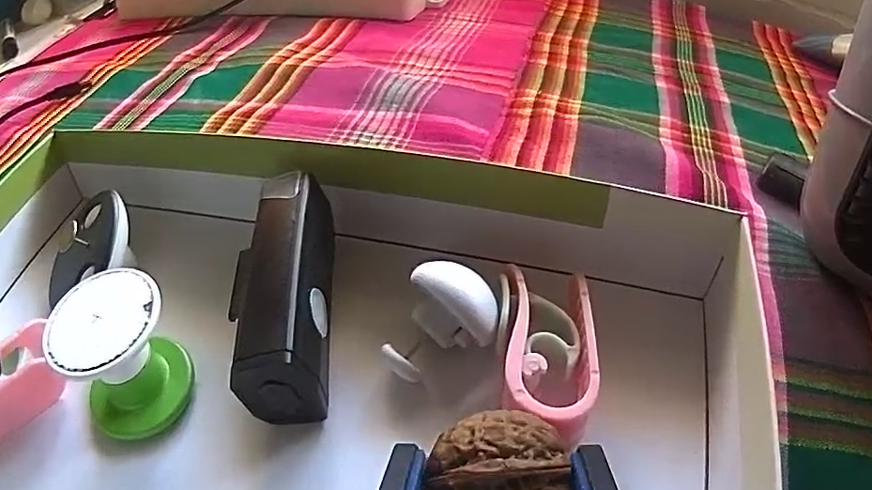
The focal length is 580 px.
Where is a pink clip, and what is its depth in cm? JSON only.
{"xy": [566, 401], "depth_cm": 12.8}
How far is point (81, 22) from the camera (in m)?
0.350
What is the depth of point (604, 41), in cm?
29.7
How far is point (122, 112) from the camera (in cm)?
23.7
